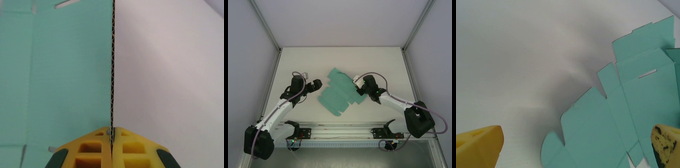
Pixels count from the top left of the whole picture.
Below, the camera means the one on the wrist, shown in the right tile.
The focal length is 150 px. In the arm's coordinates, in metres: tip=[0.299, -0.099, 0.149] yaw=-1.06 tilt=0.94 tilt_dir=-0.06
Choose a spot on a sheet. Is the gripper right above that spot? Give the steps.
Sheet: pixel (636, 111)
Going straight down, the gripper lands at: (518, 126)
Gap right in the picture ≈ 0.195 m
Gap up in the picture ≈ 0.023 m
Picture right, in the arm's axes = (cos(yaw), sin(yaw)) = (cos(-1.06), sin(-1.06)) = (0.489, -0.872)
Picture up, in the arm's axes = (-sin(yaw), cos(yaw)) = (0.872, 0.489)
Move = gap right × picture right + gap up × picture up = 0.195 × (0.489, -0.872) + 0.023 × (0.872, 0.489) = (0.115, -0.159) m
Goal = tip + move = (0.299, -0.099) + (0.115, -0.159) = (0.414, -0.258) m
Length of the move = √(0.115² + (-0.159)²) = 0.196 m
Lined up (within 0.02 m)? 0.196 ≥ 0.02, so no
